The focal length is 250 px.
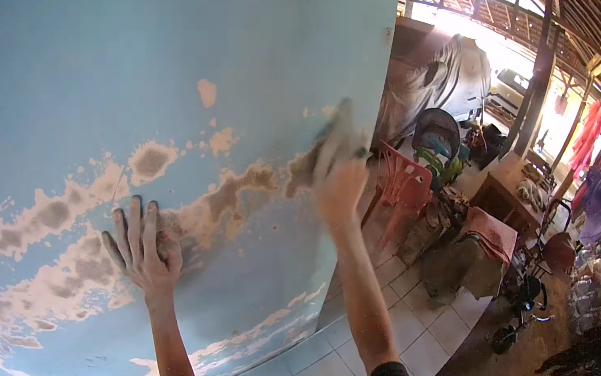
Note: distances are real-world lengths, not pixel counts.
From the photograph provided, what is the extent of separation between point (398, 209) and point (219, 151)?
165.7 centimetres

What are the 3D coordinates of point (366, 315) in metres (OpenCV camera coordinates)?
(0.101, 0.189, 0.323)

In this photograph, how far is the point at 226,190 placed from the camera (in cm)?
32.1

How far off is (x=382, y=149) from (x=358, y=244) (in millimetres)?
1270

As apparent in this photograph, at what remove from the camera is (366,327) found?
0.322m

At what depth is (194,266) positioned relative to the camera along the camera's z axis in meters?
0.357

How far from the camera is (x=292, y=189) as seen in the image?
401 mm

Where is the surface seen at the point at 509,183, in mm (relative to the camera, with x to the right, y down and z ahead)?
(1943, -101, 1669)

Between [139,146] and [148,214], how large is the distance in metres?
0.084

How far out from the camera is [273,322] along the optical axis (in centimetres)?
75.4

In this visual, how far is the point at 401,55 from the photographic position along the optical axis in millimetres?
2087

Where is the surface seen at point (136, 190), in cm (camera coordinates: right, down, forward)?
(-18.6, -0.2, 23.6)

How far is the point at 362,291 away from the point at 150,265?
0.294 meters

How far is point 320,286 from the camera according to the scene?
0.794 m

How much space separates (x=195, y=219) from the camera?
314mm

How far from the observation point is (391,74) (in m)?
2.143

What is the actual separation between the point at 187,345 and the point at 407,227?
158.2 cm
